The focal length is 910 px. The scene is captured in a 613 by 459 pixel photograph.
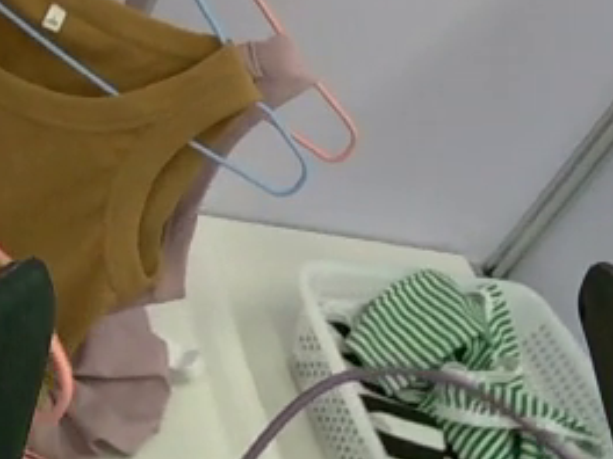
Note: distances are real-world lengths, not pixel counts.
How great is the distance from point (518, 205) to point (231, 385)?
0.553 m

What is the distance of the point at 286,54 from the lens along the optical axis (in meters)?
0.612

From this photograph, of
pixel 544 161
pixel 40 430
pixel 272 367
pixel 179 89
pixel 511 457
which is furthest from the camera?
pixel 544 161

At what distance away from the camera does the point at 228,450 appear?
0.817 meters

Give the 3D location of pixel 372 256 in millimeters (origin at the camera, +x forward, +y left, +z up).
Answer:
(1170, -86, -33)

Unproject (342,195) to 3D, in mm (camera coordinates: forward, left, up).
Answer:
(1118, -45, 43)

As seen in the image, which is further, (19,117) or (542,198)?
(542,198)

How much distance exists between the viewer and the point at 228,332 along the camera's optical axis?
92.8 centimetres

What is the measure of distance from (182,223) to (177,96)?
0.136 meters

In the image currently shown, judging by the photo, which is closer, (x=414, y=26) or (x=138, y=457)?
(x=138, y=457)

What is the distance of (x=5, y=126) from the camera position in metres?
0.603

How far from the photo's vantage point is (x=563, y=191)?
121.6 cm

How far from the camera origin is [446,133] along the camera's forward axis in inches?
43.17

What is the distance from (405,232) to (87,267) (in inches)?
25.12

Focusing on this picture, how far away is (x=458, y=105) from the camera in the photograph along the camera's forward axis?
1.065 meters

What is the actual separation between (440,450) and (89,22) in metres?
0.506

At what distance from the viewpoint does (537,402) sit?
35.41 inches

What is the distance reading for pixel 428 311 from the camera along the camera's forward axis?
0.926 meters

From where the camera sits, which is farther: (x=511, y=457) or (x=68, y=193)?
(x=511, y=457)

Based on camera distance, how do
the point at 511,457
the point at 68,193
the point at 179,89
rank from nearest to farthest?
1. the point at 179,89
2. the point at 68,193
3. the point at 511,457

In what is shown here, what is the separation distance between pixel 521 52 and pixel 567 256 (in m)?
0.320

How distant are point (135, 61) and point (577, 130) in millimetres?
755

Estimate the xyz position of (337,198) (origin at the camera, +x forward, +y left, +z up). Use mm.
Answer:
(1118, -39, 40)
